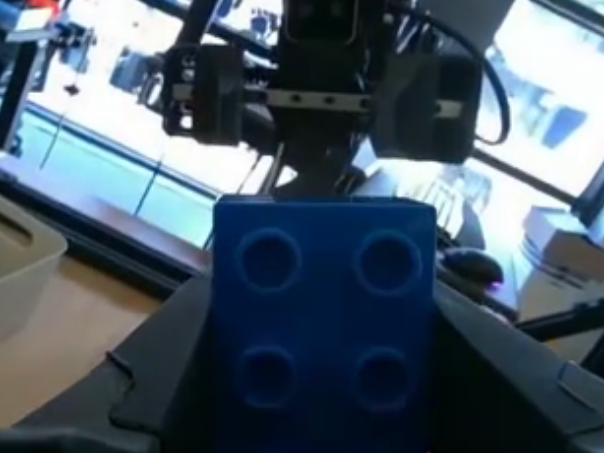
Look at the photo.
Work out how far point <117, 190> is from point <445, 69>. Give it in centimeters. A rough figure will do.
275 cm

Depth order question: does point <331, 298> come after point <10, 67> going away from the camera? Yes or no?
no

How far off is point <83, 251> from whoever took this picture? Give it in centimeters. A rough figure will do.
70 cm

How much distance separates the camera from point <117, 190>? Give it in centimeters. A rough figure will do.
296 cm

